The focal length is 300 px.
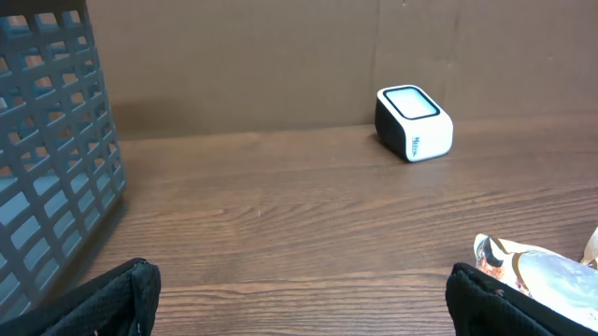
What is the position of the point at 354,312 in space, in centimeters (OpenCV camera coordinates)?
(4.7, 12.5, 26.4)

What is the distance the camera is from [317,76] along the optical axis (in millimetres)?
586

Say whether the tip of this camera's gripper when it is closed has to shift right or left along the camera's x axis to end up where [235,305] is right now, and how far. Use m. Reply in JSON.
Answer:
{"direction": "left", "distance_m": 0.058}

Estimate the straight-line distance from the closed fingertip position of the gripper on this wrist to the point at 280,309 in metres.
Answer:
0.198

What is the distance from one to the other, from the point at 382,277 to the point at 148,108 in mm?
562

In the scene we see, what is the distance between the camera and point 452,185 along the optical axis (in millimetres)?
422

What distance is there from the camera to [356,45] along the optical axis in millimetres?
557

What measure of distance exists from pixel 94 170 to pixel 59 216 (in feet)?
0.244

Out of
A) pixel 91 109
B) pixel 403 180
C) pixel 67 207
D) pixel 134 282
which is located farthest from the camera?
pixel 403 180

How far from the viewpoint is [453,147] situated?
522 millimetres

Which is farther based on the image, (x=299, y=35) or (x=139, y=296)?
(x=299, y=35)

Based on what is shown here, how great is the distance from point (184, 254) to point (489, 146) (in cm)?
50.7

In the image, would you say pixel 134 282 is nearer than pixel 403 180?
Yes

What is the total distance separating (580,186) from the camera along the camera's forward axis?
0.403 metres

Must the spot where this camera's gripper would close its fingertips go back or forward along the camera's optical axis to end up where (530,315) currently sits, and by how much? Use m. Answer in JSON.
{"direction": "back", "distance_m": 0.032}

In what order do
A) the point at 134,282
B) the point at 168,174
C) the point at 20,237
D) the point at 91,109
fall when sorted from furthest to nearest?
the point at 168,174, the point at 91,109, the point at 20,237, the point at 134,282

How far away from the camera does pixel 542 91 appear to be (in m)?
0.601

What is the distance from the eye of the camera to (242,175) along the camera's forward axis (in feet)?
1.569

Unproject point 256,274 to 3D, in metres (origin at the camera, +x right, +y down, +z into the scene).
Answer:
(-0.044, 0.107, 0.305)

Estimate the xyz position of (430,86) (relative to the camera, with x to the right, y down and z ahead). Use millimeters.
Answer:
(256, -163, 596)

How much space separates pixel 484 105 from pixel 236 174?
51.4 centimetres

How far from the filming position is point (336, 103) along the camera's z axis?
2.012ft

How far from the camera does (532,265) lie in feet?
0.833

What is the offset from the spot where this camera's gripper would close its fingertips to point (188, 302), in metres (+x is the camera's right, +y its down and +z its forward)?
(-0.103, 0.091, 0.186)

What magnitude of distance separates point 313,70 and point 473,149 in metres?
0.317

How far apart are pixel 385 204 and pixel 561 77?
1.636ft
